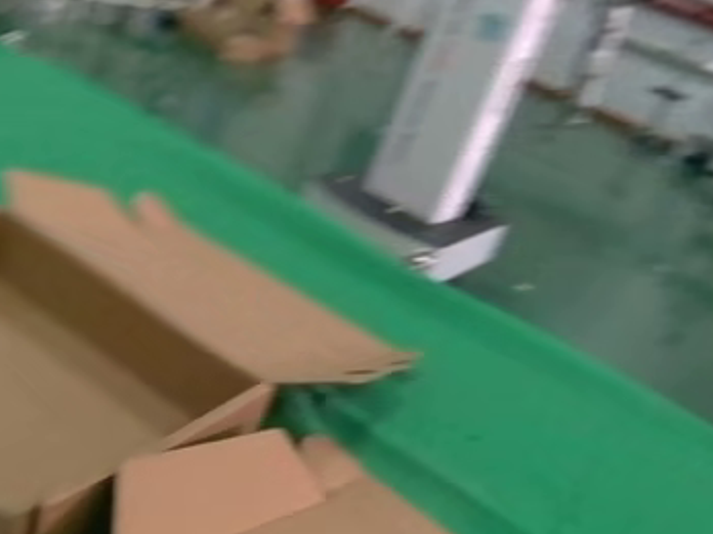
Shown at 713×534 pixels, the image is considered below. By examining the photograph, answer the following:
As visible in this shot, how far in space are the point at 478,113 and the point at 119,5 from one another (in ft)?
11.630

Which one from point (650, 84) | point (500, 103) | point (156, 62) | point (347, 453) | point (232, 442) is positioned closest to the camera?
point (232, 442)

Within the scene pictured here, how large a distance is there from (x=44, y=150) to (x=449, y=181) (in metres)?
1.902

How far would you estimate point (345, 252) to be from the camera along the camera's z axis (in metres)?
0.821

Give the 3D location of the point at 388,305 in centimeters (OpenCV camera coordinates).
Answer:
(2.8, 3.7, 74.9)

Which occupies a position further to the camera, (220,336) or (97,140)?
(97,140)

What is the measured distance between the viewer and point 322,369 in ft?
1.792

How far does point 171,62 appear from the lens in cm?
456.7

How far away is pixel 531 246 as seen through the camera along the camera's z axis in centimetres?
369.5

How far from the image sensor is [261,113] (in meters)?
4.223

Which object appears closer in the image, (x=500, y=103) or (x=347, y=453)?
(x=347, y=453)

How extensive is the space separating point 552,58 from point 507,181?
6.142 ft

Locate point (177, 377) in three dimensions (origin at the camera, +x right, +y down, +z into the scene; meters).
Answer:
(-0.113, 0.070, 0.496)

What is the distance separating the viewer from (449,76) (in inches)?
98.82

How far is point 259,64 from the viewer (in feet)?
16.758

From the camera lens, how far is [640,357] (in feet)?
10.004

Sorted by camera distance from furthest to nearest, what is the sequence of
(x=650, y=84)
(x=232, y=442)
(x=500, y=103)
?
(x=650, y=84) → (x=500, y=103) → (x=232, y=442)

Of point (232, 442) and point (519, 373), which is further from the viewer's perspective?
point (519, 373)

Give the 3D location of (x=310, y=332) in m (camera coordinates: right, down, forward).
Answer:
(-0.037, 0.051, 0.626)

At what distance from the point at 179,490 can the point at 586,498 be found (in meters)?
0.326

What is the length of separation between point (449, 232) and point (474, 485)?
6.976ft

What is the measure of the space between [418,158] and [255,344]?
2.127 m

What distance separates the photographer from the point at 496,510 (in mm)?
525
